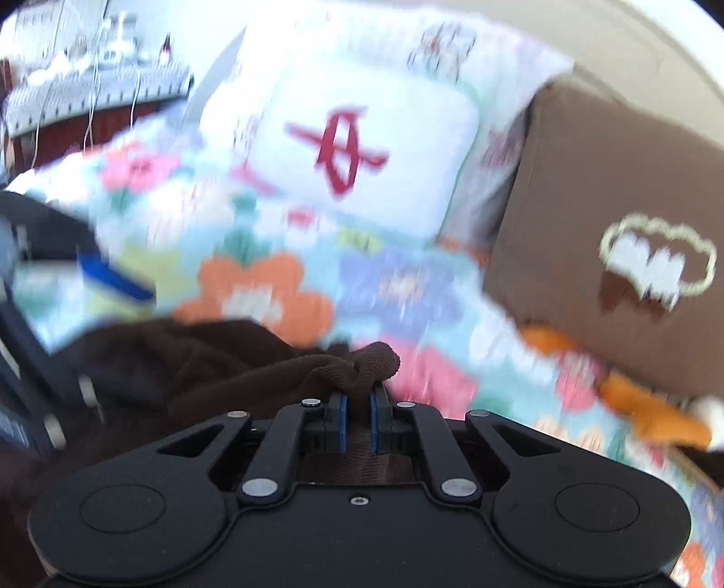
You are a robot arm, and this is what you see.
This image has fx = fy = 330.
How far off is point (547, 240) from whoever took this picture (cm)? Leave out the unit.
34.0
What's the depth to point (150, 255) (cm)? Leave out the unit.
32.8
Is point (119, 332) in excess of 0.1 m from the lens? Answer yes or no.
Yes.
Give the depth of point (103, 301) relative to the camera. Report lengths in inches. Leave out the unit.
10.5
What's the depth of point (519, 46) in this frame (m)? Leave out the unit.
0.316
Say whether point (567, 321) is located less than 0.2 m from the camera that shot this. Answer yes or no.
No.
